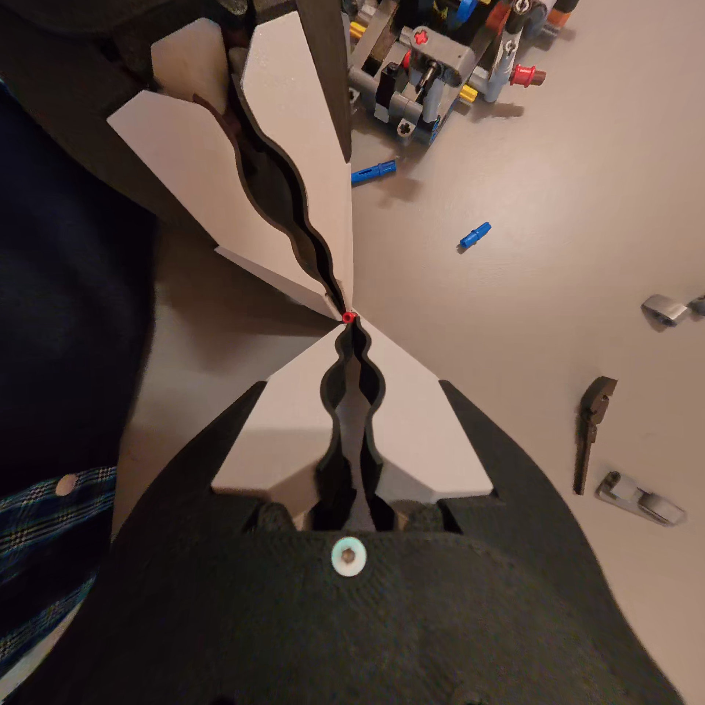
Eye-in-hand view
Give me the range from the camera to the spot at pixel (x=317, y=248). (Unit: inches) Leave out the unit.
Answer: 5.1
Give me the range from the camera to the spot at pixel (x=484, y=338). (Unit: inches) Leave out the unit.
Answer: 6.0
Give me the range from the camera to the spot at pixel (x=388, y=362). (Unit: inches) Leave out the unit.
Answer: 4.1
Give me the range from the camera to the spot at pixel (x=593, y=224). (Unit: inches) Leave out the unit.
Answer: 5.6
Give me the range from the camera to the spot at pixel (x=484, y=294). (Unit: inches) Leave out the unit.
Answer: 5.9
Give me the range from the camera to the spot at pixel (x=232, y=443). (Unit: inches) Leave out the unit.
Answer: 2.9
